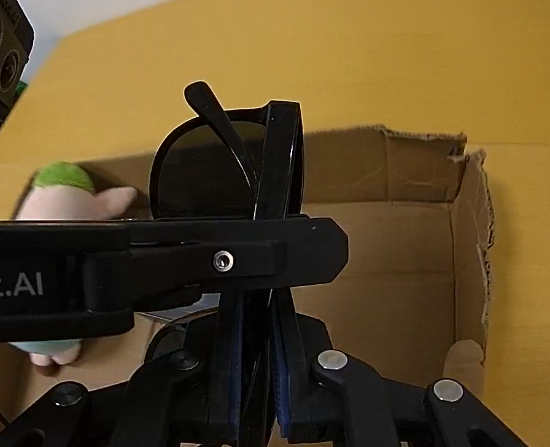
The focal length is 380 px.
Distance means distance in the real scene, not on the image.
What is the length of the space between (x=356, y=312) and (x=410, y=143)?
0.13 metres

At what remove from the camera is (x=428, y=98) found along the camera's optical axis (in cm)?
35.2

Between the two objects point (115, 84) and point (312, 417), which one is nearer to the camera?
point (312, 417)

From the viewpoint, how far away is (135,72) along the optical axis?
52.8 cm

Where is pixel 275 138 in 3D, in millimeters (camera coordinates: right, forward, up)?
(0, 114, 26)

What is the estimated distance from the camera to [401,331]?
0.26m

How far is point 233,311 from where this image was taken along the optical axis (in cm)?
9.6

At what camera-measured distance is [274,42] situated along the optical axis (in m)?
0.46

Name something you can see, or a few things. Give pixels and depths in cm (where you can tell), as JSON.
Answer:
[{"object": "sunglasses", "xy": [217, 163]}, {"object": "cardboard box", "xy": [407, 255], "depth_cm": 28.3}, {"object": "green-and-pink plush", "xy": [70, 193], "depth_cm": 30.8}]

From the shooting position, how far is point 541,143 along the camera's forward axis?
292mm

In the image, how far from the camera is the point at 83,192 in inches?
12.56

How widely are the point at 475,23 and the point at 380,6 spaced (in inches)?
5.28

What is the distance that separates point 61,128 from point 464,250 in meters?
0.58

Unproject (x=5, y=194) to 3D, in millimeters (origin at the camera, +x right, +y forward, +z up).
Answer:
(-432, 495, 37)

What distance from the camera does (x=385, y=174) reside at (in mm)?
285

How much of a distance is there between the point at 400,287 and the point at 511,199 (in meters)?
0.13

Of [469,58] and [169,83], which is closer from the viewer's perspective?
[469,58]

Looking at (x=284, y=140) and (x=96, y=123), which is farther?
(x=96, y=123)
